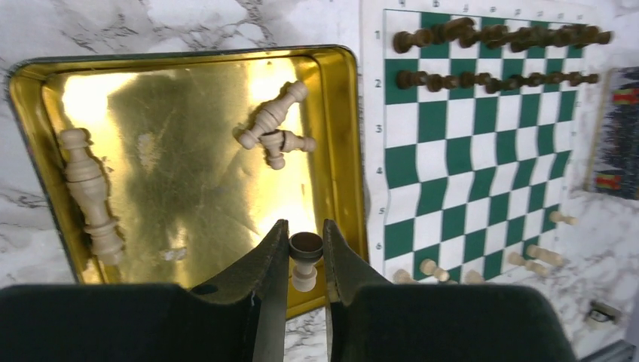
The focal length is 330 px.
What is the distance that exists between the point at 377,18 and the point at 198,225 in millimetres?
208

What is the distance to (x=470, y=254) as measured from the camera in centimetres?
37.4

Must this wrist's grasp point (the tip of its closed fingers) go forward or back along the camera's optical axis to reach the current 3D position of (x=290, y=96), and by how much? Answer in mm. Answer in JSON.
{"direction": "forward", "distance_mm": 74}

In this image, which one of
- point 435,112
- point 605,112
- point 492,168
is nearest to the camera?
point 435,112

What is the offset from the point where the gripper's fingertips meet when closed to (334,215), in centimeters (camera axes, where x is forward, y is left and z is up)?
(12.2, -1.7, -0.6)

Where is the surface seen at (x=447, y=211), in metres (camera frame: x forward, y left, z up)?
(0.340, -0.130, -0.028)

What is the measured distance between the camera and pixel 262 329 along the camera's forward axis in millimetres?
66

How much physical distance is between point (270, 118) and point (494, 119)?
25.1 cm

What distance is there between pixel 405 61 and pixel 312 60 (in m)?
0.09

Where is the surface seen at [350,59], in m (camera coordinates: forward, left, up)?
(0.197, -0.017, 0.076)

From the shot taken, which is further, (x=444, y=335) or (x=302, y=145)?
(x=302, y=145)

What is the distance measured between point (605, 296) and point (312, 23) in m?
0.70

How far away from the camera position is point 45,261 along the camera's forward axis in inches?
7.59

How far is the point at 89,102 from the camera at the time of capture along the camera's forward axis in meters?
0.18

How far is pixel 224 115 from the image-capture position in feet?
0.71

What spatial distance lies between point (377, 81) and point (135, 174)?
0.19 meters

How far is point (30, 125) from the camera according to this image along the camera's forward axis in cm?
14.5

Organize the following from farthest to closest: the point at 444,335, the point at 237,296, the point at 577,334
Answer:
the point at 577,334 > the point at 237,296 > the point at 444,335

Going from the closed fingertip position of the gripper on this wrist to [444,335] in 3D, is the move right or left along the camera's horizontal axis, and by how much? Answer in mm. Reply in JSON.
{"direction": "right", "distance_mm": 19}

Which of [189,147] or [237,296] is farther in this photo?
[189,147]

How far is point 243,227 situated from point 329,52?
5.36 inches

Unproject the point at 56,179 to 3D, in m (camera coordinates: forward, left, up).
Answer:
(0.164, 0.135, 0.003)

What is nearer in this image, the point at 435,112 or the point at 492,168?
the point at 435,112

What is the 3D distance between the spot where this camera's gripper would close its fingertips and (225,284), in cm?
7.5

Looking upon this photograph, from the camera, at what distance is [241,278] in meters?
0.08

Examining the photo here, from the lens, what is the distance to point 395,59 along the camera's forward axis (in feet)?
0.89

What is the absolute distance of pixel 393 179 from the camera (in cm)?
29.7
